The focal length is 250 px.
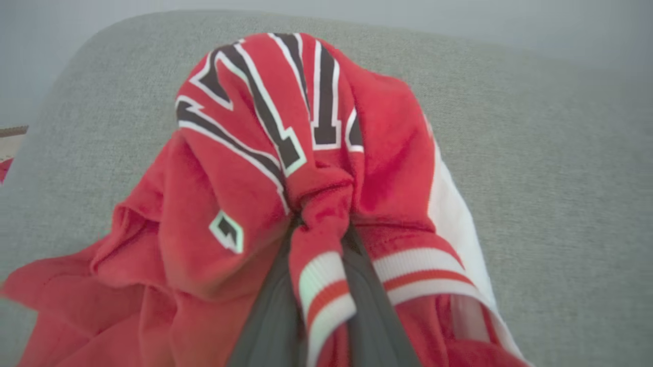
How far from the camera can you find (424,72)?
0.677 feet

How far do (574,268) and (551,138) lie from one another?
0.101 metres

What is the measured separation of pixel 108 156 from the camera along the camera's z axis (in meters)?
0.159

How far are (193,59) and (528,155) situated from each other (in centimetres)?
26.6

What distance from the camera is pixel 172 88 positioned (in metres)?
0.181

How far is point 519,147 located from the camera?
0.180 meters

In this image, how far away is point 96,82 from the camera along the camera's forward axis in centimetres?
18.6

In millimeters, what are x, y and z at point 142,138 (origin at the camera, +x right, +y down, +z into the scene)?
(-124, -38, 164)

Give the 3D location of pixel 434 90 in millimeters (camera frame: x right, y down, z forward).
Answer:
(86, -84, 197)

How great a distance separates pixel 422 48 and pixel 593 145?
0.161 m

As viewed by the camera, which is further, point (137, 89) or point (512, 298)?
point (137, 89)

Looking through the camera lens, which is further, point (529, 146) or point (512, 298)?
point (529, 146)

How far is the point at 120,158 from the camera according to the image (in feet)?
0.519

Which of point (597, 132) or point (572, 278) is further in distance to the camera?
point (597, 132)

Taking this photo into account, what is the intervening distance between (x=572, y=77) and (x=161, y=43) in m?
0.377

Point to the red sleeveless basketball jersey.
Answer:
(255, 127)

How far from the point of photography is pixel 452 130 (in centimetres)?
18.0

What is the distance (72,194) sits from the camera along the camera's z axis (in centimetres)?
15.0
